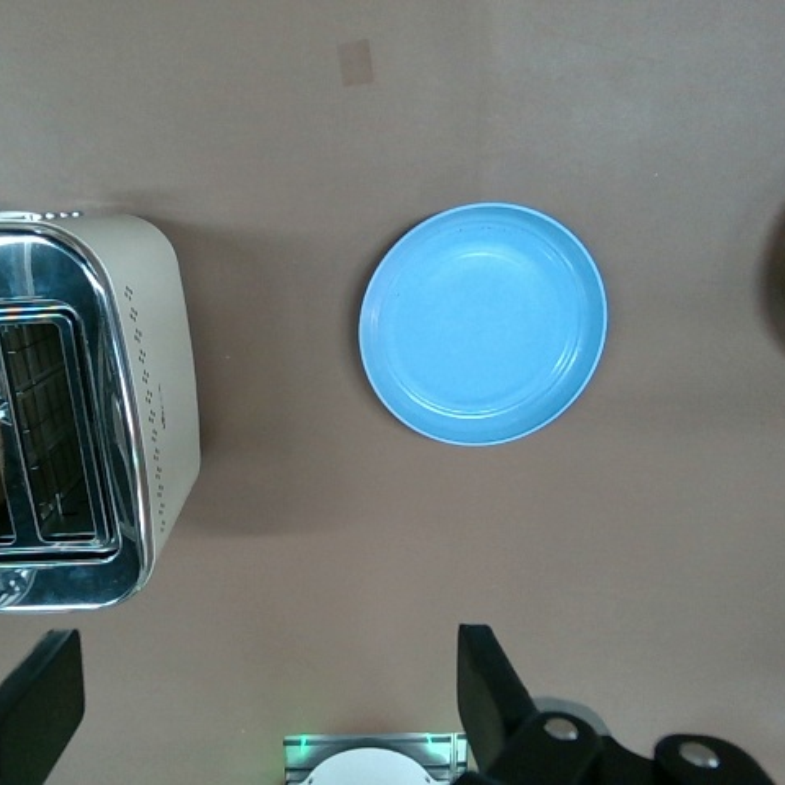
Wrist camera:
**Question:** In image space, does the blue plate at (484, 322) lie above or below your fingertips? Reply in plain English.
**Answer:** The blue plate at (484, 322) appears above the fingertips in the picture.

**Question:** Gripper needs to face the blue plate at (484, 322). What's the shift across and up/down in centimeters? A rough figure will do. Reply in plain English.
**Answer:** 15 centimeters to the right and 9 centimeters up.

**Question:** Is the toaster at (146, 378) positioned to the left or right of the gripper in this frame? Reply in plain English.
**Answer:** For the toaster at (146, 378), it's left.

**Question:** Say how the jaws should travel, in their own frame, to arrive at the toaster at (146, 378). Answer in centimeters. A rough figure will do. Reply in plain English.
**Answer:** The gripper should go 10 centimeters to the left, 5 centimeters up and 24 centimeters forward.

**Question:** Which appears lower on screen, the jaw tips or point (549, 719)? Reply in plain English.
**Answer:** Point (549, 719) is lower in the image.

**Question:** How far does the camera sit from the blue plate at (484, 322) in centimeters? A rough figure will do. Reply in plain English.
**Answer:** Approximately 52 centimeters.

